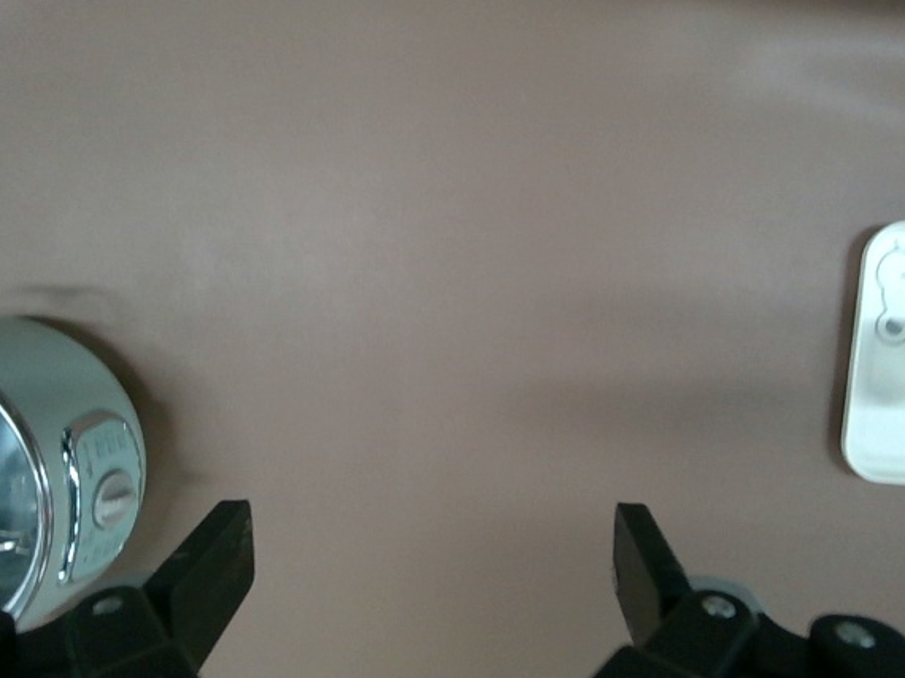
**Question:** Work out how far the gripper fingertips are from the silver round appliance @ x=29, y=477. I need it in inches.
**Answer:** 14.7 inches

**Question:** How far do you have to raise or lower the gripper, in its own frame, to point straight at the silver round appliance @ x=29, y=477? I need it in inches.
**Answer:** down by 2.9 inches

